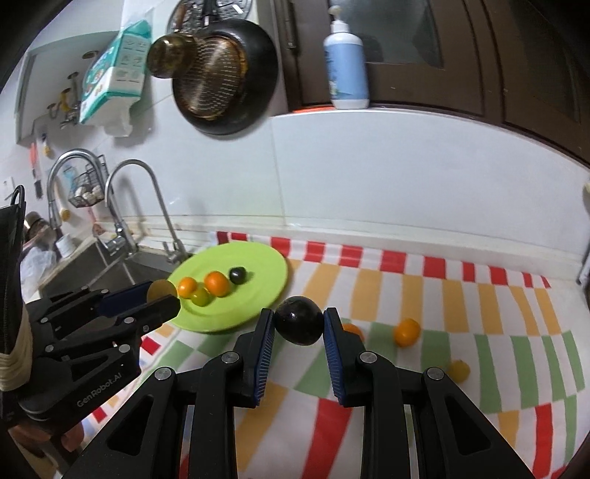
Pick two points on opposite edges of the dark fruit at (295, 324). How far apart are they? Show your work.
Physical size ≈ 2.5 cm
Edges: (285, 338), (314, 302)
Size in pixels = √((314 − 285)² + (338 − 302)²) = 46 px
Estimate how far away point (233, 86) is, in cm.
26.3
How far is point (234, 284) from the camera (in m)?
0.36
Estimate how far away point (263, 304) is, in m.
0.30
